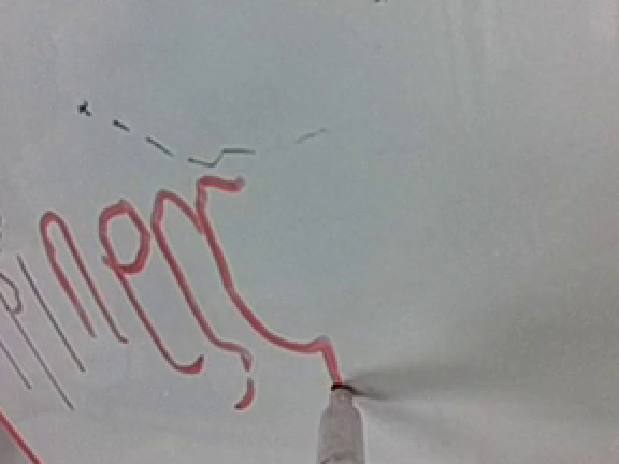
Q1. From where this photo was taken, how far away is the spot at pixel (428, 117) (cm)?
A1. 10.0 cm

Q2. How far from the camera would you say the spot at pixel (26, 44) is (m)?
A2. 0.139 m

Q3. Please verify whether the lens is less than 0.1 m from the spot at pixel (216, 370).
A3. no

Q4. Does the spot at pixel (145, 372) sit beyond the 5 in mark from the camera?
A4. yes

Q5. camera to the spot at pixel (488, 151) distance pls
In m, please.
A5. 0.098 m

